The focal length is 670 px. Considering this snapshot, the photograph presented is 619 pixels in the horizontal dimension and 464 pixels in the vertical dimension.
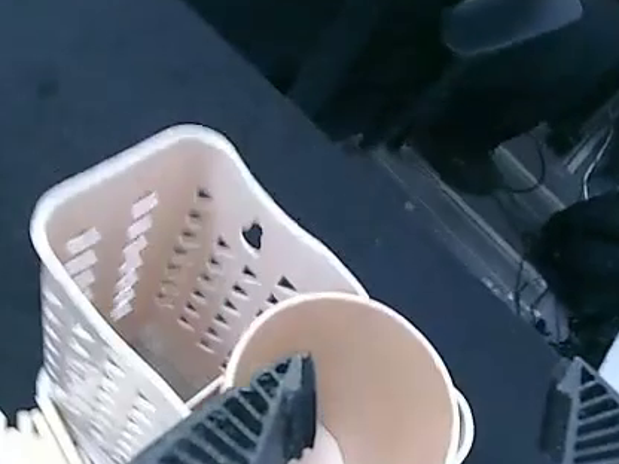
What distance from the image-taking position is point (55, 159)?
38.9cm

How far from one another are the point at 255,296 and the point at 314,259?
48mm

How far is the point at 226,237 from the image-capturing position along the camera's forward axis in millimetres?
283

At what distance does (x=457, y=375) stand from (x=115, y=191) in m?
0.246

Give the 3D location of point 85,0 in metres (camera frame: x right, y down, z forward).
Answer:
(-0.139, -0.144, 0.442)

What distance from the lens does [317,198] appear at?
0.431 meters

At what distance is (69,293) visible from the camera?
215 mm

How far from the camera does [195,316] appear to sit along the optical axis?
33.7 centimetres

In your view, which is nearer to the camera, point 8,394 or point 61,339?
point 61,339

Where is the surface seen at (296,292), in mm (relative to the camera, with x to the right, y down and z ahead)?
(-5, 25, 275)

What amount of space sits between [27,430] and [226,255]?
128 mm

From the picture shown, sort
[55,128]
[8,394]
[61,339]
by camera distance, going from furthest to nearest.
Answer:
[55,128] → [8,394] → [61,339]

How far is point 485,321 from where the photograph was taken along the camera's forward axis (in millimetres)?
426

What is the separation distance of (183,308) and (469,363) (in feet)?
0.595

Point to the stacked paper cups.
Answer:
(369, 403)

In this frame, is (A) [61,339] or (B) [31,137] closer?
(A) [61,339]

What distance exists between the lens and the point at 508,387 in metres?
0.410

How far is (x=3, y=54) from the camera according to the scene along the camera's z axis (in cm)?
40.8
